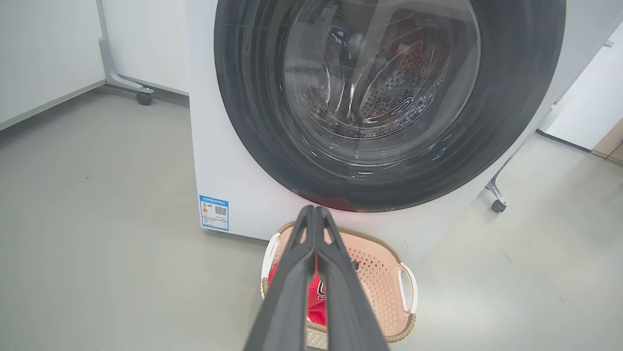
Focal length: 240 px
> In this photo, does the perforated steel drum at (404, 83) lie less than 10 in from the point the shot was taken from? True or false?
False.
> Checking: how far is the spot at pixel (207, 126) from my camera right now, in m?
0.401 m.
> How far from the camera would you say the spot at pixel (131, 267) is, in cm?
46.9 cm.
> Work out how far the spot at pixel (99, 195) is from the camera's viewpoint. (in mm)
586 mm.
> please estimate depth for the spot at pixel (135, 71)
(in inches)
36.1 in.
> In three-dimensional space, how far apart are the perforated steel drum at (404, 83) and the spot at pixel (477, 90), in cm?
10.5 cm.
